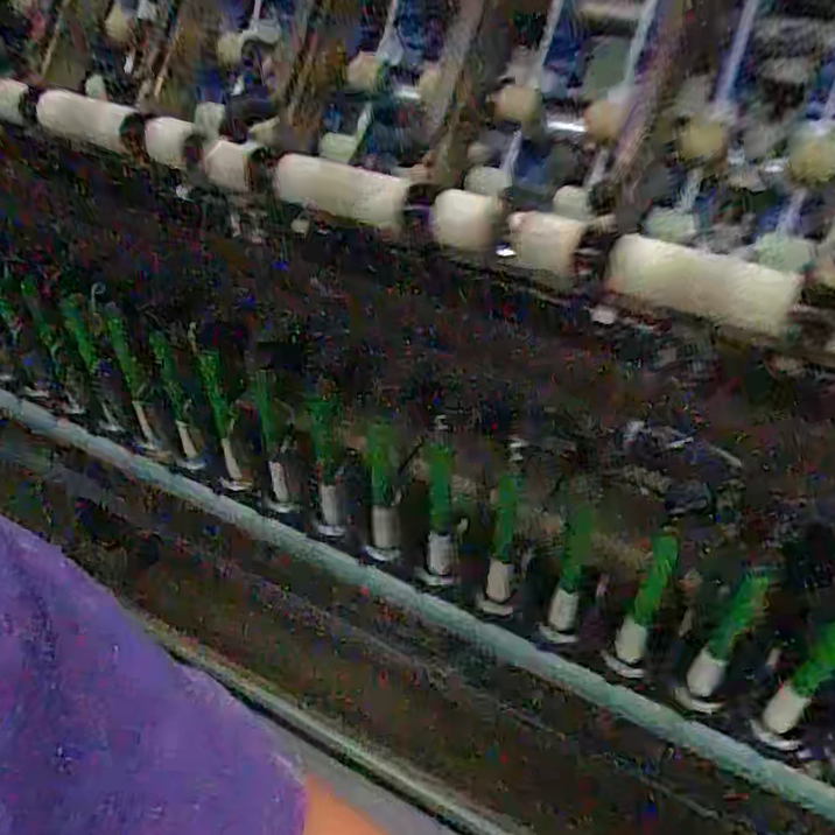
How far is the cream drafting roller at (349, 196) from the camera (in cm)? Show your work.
Edge pixels: (274, 175), (404, 207)
True size ≈ 10.6 cm
Apparent size = √((404 − 274)² + (207 − 175)²) = 134 px
Focal length ≈ 740 px
Depth = focal length × true size / apparent size = 740 × 10.6 / 134 = 58.5 cm
